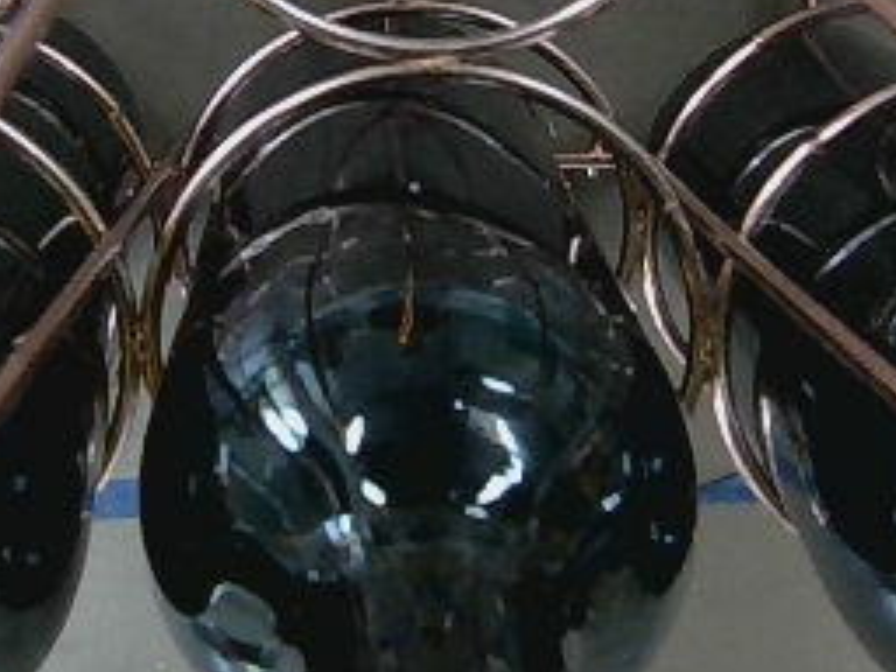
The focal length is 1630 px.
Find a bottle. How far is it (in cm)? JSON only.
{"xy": [421, 477], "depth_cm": 17.3}
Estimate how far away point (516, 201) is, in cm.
21.9
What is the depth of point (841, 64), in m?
0.284
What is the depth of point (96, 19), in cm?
34.7
